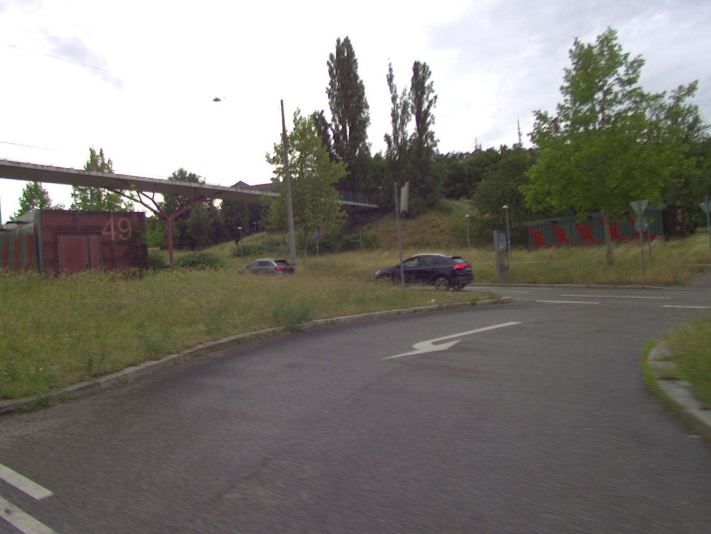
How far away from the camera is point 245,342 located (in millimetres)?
9501

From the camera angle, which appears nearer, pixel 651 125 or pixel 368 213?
pixel 651 125

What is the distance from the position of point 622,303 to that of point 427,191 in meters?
53.2

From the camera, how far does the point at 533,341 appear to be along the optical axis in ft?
31.0

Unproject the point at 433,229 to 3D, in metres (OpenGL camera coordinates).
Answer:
(8.43, 4.04, -61.78)

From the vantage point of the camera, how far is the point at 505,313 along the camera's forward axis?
1383 cm

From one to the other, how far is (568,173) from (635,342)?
68.5 feet

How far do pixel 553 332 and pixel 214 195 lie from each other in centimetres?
4178

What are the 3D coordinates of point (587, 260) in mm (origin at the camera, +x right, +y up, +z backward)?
(12731, 375, -32264)

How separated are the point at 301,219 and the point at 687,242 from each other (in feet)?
83.5

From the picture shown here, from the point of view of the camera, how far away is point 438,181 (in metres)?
65.8

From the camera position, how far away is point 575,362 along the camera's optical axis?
7.63 m

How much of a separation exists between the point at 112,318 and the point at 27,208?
70.0 meters

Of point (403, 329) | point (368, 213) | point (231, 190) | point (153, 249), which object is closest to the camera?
point (403, 329)

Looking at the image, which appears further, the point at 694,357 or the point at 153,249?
the point at 153,249

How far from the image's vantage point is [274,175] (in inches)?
1614

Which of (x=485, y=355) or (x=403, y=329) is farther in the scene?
(x=403, y=329)

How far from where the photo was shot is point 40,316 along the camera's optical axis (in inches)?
400

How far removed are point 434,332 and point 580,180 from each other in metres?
20.0

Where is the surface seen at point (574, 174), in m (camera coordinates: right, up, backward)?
(10.85, 4.50, -29.07)

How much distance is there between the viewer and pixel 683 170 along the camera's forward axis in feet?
90.0

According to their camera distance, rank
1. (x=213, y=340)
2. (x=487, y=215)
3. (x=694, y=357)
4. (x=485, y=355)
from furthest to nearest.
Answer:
1. (x=487, y=215)
2. (x=213, y=340)
3. (x=485, y=355)
4. (x=694, y=357)

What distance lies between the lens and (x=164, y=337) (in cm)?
933
